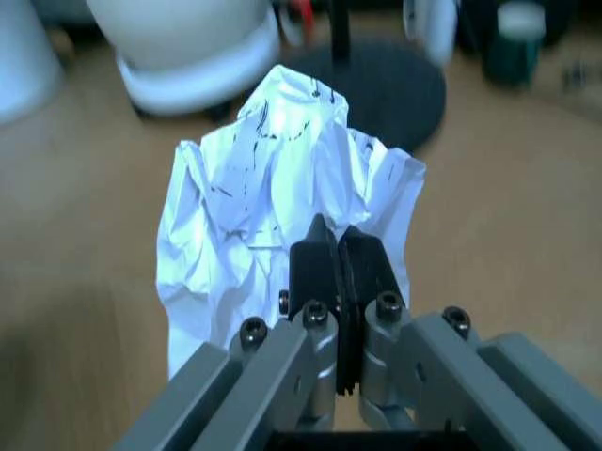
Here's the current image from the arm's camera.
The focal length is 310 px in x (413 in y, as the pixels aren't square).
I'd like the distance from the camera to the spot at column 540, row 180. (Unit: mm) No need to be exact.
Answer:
479 millimeters
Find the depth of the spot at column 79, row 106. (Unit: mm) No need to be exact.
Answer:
906 millimeters
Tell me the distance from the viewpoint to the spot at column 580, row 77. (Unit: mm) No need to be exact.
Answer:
598 millimeters
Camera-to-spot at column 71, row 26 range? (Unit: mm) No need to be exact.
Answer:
1209 millimeters
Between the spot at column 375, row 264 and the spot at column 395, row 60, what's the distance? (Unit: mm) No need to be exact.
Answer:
617 millimeters
